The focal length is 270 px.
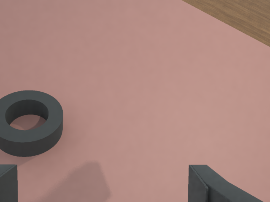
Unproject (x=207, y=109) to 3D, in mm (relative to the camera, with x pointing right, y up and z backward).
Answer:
(78, -10, -286)

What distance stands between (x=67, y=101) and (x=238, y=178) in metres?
0.17

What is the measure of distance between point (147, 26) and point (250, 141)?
21.4 centimetres

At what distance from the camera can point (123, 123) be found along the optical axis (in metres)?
0.25

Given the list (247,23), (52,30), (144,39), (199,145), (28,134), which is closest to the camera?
(28,134)

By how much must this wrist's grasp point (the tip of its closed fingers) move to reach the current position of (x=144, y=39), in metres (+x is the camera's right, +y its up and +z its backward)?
(0.027, 0.120, -0.239)

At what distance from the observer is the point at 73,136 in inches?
8.94

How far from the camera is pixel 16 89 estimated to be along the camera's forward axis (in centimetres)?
25.1

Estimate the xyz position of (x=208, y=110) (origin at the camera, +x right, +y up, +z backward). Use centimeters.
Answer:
(7.8, -1.0, -28.6)

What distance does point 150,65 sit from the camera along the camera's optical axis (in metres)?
0.32

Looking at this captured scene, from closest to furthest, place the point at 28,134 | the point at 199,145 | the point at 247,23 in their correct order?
1. the point at 28,134
2. the point at 199,145
3. the point at 247,23

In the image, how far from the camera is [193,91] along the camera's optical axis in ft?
0.99

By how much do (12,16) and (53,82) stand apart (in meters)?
0.13

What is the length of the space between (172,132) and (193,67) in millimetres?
116

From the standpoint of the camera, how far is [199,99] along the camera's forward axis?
295mm

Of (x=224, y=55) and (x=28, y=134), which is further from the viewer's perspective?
(x=224, y=55)

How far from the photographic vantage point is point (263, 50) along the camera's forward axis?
40.8cm

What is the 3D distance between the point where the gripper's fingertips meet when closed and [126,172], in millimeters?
97

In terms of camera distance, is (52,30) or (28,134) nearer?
(28,134)

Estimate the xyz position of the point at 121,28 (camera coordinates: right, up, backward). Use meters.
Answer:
(-0.019, 0.100, -0.368)

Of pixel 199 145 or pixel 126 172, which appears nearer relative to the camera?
pixel 126 172

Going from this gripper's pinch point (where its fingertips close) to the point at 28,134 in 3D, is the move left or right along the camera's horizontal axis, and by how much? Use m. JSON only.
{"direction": "left", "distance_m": 0.065}

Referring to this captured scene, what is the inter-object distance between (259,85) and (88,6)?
25.9 centimetres

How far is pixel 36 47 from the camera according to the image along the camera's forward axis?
0.985 ft

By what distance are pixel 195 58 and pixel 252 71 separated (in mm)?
80

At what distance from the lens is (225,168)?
0.24 metres
